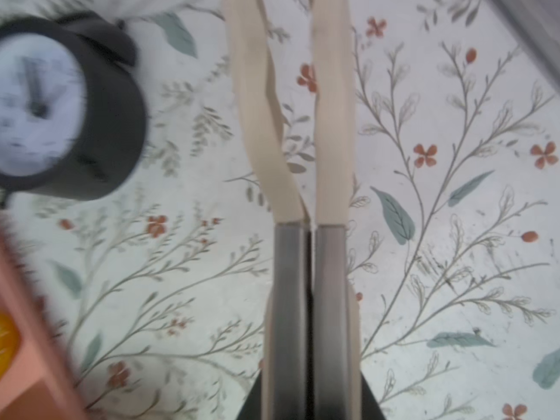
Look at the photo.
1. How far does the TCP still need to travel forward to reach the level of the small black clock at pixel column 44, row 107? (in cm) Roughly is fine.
11 centimetres.
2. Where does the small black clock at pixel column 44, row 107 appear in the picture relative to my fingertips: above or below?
Above.
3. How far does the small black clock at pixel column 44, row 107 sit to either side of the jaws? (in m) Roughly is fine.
0.15 metres to the left.
